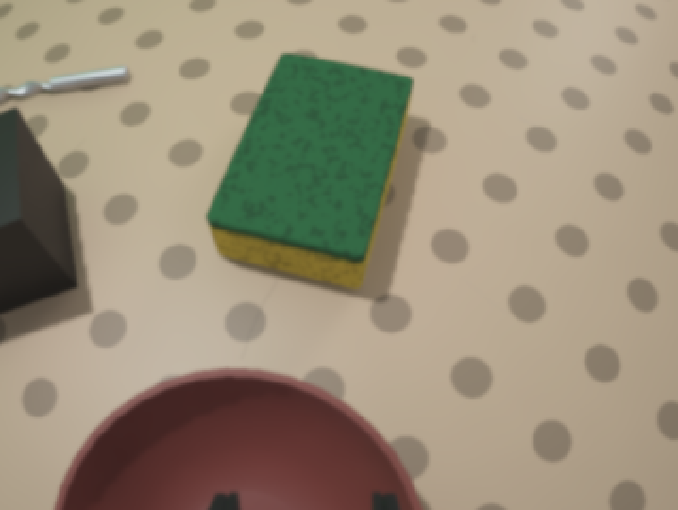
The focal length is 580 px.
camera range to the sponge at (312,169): 25.2 centimetres.
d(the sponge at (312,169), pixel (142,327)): 10.4 centimetres.
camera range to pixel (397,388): 24.0 centimetres.
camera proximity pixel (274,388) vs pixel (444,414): Pixel (274,388).
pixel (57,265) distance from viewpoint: 23.8 centimetres.
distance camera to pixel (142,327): 25.0 centimetres.
